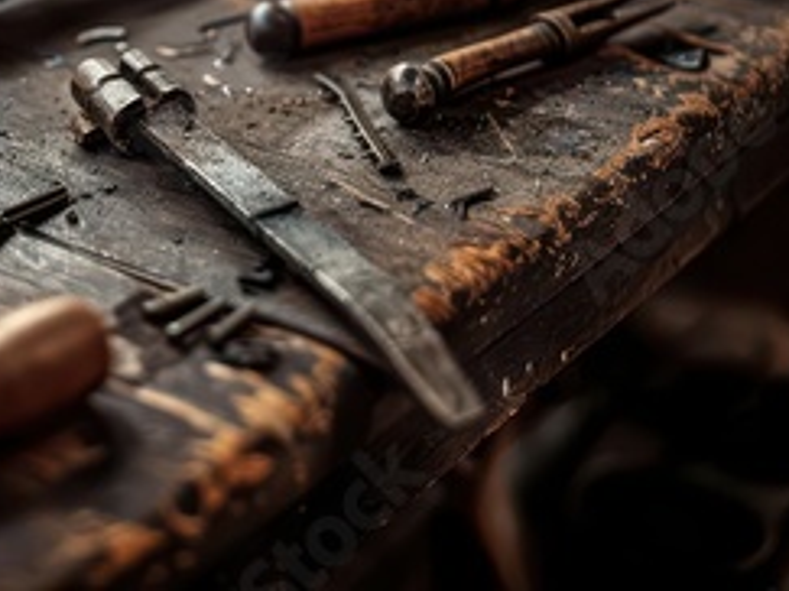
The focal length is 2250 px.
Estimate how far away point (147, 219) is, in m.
0.78
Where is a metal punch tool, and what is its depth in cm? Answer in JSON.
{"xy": [277, 225], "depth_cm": 75.2}
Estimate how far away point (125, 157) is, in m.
0.82
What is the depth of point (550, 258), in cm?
77.1
